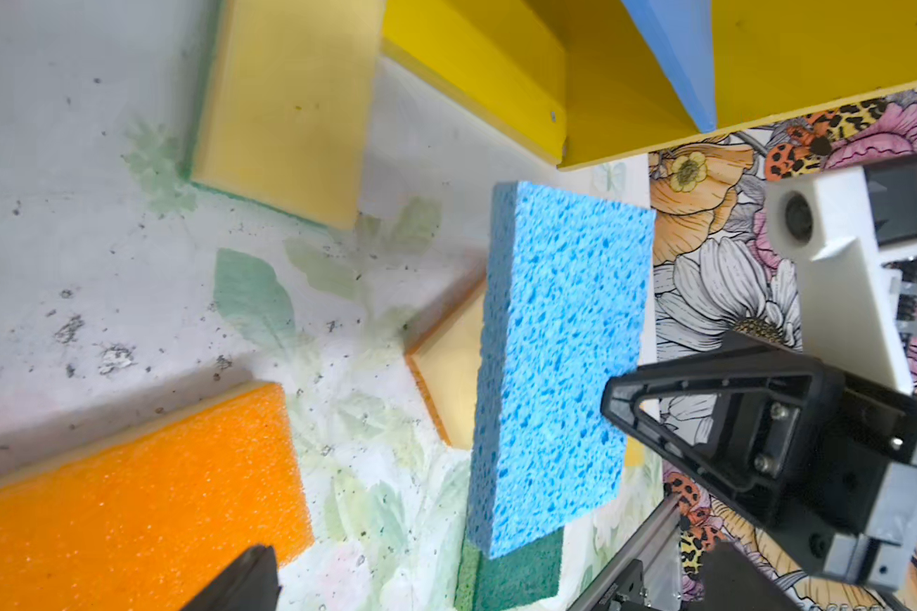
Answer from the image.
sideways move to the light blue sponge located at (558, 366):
right by 2.5 centimeters
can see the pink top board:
no
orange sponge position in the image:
(69, 533)
